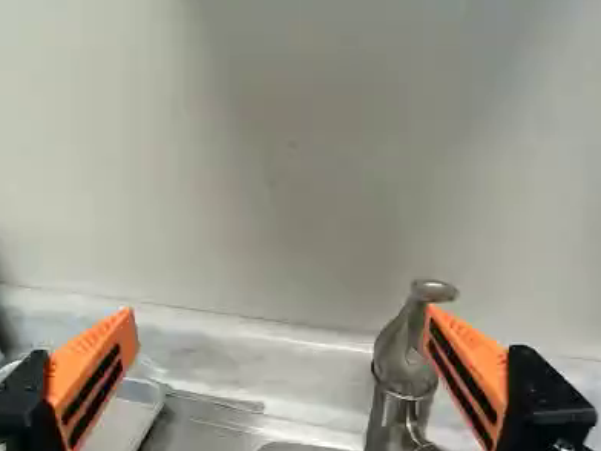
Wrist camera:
How far from the point at (86, 358) is the faucet @ (393, 442)? A rough figure will do.
=> roughly 0.23 meters
Judging by depth only, is the point at (86, 358) nearer to the viewer than the faucet @ (393, 442)? (Y/N)
=> Y
the depth at the point at (540, 181)? A rough figure will do.
=> roughly 0.30 meters
